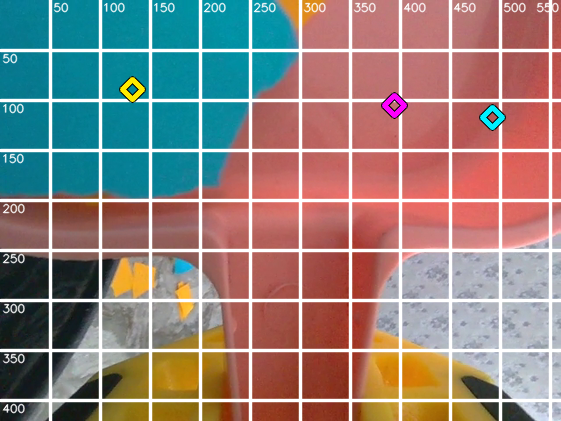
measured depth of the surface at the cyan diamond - 8 cm
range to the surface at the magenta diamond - 8 cm
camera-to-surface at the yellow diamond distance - 8 cm
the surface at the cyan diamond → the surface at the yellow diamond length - 9 cm
